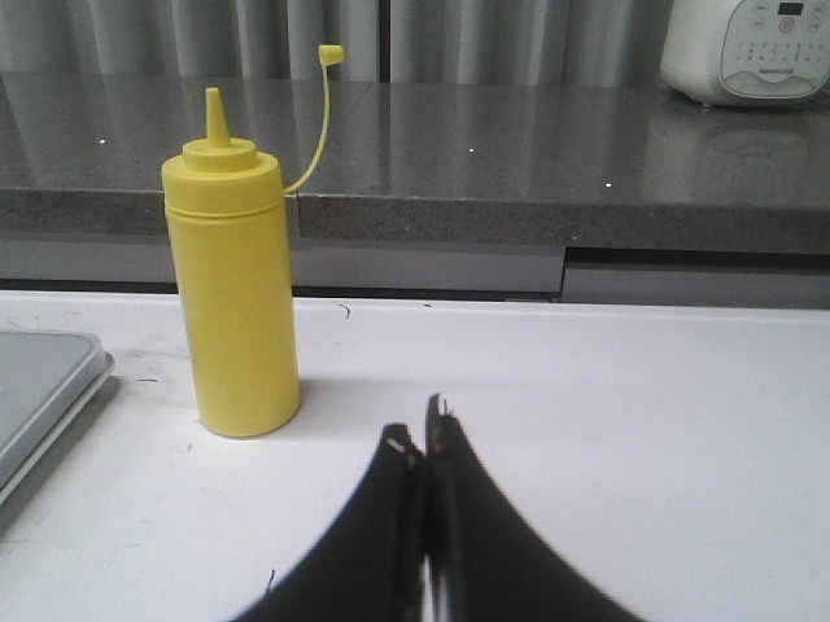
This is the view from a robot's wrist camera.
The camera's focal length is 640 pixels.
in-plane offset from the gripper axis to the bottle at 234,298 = Left by 10.0 cm; down by 5.1 cm.
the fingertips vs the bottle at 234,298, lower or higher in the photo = Lower.
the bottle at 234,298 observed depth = 34.4 cm.
